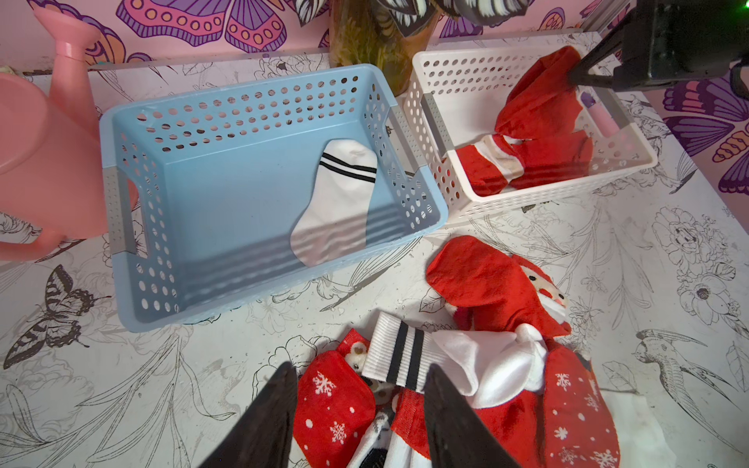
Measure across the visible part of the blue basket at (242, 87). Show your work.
Actual span ≈ 29.3 cm
Edge pixels: (108, 224), (420, 156)
Apparent span = √((420 − 108)² + (224 − 156)²) = 319 px
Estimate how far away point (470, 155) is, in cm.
38.1
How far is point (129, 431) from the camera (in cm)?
24.1
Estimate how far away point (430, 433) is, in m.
0.09
